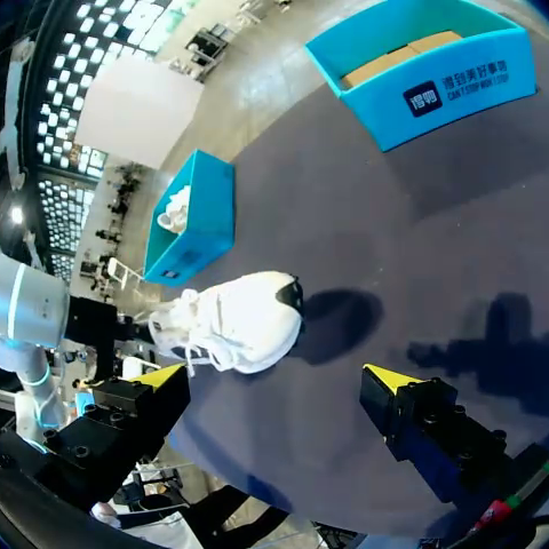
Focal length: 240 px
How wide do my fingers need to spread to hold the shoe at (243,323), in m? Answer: I'd put it at 0.095 m.
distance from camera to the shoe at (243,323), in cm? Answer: Estimated at 22.7 cm.
